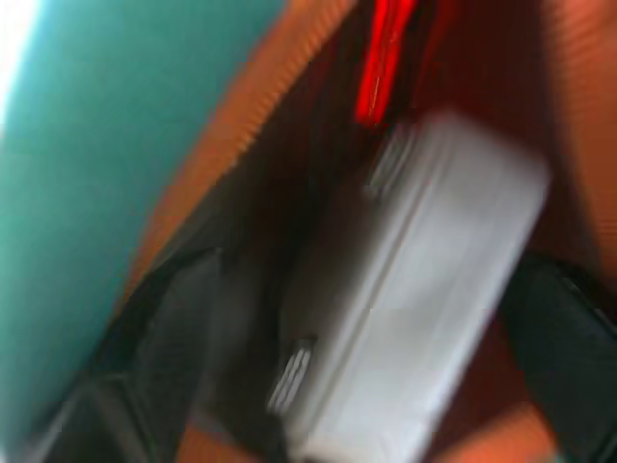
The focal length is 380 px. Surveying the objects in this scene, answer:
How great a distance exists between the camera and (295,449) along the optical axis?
63mm

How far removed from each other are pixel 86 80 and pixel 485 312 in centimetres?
7.4

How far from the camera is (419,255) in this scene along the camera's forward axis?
0.067 meters

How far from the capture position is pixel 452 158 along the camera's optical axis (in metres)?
0.063

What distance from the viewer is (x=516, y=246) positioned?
0.063m

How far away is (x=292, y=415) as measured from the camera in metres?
0.066

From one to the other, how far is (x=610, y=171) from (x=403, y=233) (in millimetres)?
44

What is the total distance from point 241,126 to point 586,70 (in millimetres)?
61

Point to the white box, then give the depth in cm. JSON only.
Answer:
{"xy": [434, 212], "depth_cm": 6.5}

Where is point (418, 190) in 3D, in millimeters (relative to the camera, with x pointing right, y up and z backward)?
(18, 7, -64)

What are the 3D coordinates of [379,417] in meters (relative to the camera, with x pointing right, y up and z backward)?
(0.013, -0.033, -0.069)

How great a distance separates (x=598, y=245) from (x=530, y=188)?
0.080 feet

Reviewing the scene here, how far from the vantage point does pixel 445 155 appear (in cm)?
6.3

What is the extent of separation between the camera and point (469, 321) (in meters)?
0.064

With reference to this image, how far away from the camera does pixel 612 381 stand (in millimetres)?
66
